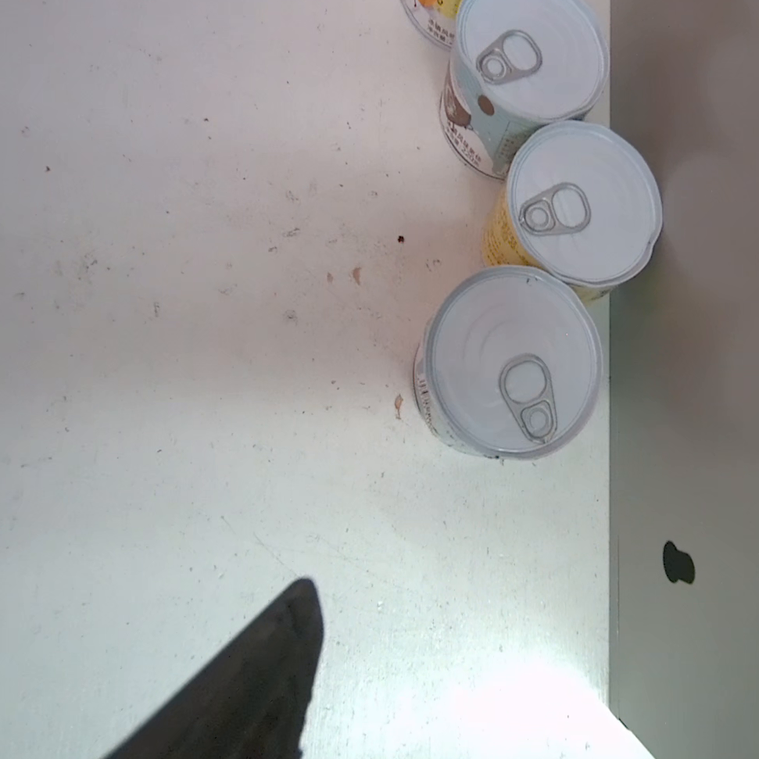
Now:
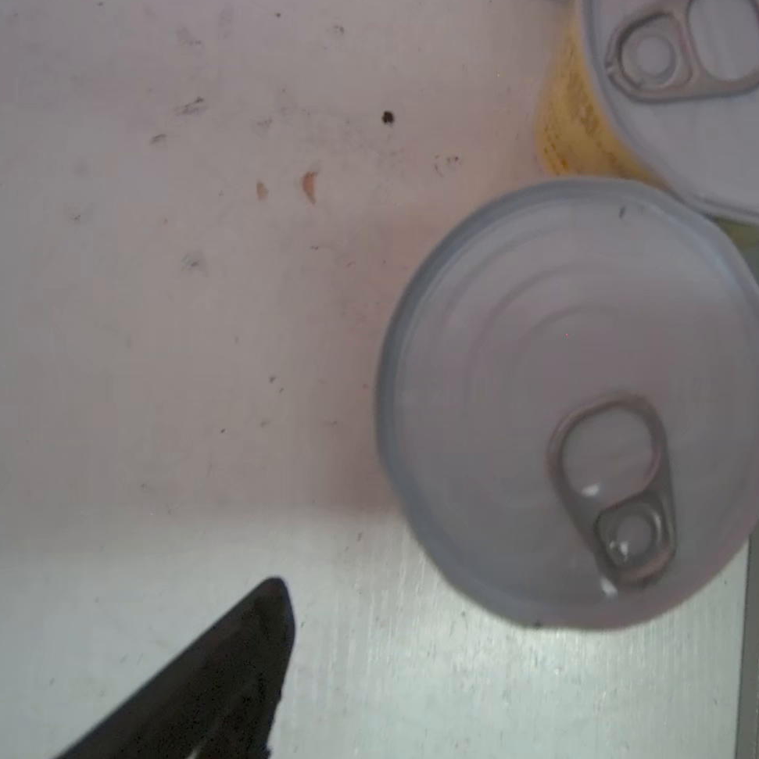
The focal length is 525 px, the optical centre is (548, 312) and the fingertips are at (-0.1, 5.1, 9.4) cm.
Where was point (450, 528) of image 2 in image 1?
[457, 414]
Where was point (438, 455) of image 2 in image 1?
[451, 382]
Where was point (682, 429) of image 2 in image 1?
[557, 373]
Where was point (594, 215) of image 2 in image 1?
[515, 281]
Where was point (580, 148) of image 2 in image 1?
[507, 254]
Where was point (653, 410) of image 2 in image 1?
[544, 364]
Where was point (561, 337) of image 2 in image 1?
[503, 332]
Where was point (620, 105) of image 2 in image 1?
[525, 236]
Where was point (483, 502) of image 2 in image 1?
[471, 403]
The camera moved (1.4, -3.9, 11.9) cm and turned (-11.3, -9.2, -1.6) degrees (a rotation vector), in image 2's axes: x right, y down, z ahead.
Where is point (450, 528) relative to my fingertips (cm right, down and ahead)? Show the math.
In image 1: (457, 414)
Lens distortion: small
Without the rotation = (457, 414) rotated by (11.3, 9.2, 1.6) degrees = (542, 307)
Shift in y = 307 - 528 = -221 px
Pixels from centre = 307 - 312 = -5 px
Depth = (focal length × move down - pixels from centre × move ahead) / shift = (525 × (-3.9) - (-5) × 11.9) / (-221) = (-2047.5 - (-59.5)) / (-221) = -1988 / (-221) = 9.0 cm
Right of the camera ≈ -1.7 cm
Down from the camera ≈ 3.5 cm
Offset = (right, down, depth) - fingertips = (-1.7, 3.5, 9.0) - (-0.1, 5.1, 9.4) = (-1.6, -1.6, -0.4) cm
Between the fingers? maybe
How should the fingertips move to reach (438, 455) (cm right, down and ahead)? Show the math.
In image 1: (451, 382)
Lens distortion: small
Without the rotation = (451, 382) rotated by (11.3, 9.2, 1.6) degrees = (537, 276)
Shift in y = 276 - 455 = -179 px
Pixels from centre = 276 - 312 = -36 px
Depth = (focal length × move down - pixels from centre × move ahead) / shift = (525 × (-3.9) - (-36) × 11.9) / (-179) = (-2047.5 - (-428.4)) / (-179) = -1619.1 / (-179) = 9.0 cm
Right of the camera ≈ -1.9 cm
Down from the camera ≈ 2.3 cm
Offset = (right, down, depth) - fingertips = (-1.9, 2.3, 9.0) - (-0.1, 5.1, 9.4) = (-1.8, -2.8, -0.4) cm
Between the fingers? no
